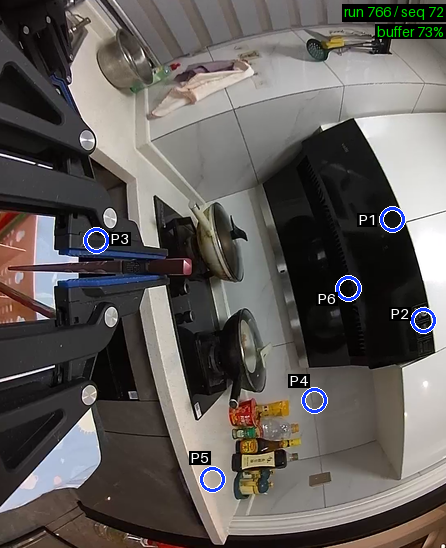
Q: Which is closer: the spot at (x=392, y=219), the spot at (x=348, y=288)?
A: spot at (x=392, y=219)
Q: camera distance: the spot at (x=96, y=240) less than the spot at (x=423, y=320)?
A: yep
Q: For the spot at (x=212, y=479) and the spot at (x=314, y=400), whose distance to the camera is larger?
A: spot at (x=314, y=400)
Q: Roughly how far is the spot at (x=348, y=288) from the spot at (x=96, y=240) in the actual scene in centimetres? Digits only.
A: 92
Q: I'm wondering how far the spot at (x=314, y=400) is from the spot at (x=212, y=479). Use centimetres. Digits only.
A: 63
